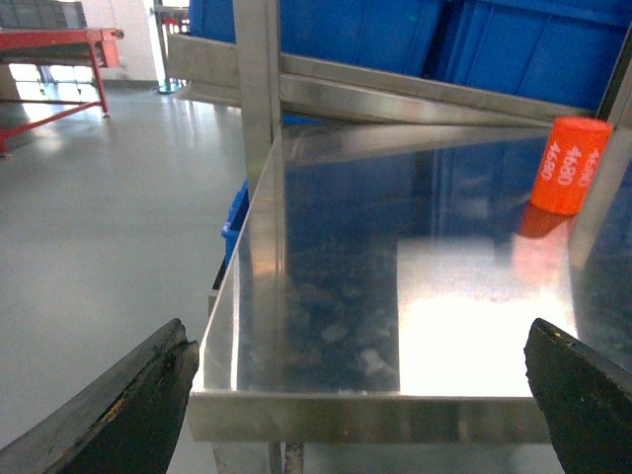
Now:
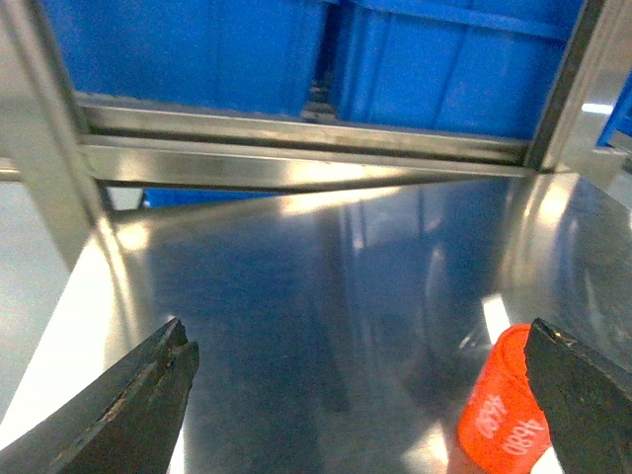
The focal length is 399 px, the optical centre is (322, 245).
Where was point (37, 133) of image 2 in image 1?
[261, 59]
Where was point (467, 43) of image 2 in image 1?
[548, 29]
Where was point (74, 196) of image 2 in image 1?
[268, 107]
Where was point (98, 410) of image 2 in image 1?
on the gripper
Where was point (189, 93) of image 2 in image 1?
[341, 57]
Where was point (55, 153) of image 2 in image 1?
[267, 74]
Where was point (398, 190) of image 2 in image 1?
[486, 130]
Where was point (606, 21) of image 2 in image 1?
out of view
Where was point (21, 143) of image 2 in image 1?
[250, 65]
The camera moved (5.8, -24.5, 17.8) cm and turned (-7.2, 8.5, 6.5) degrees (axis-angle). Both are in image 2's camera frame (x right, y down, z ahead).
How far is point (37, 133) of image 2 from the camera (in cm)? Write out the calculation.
Match in image 1: (261, 59)
Lens distortion: small
Corrected for the turn = (261, 59) rotated by (7.2, -8.5, -6.5) degrees = (165, -3)
Disparity in y = -3 − 133 = -136 px
Pixels from centre = -3 − 245 = -248 px
Depth = (focal length × move down − pixels from centre × move ahead) / disparity = (399 × (-24.5) − (-248) × 17.8) / (-136) = (-9775.5 − (-4414.4)) / (-136) = -5361.1 / (-136) = 39.4 cm
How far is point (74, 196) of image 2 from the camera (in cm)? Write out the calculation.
Match in image 1: (268, 107)
Lens distortion: small
Corrected for the turn = (268, 107) rotated by (7.2, -8.5, -6.5) degrees = (181, 53)
Disparity in y = 53 − 196 = -143 px
Pixels from centre = 53 − 245 = -192 px
Depth = (focal length × move down − pixels from centre × move ahead) / disparity = (399 × (-24.5) − (-192) × 17.8) / (-143) = (-9775.5 − (-3417.6)) / (-143) = -6357.9 / (-143) = 44.5 cm
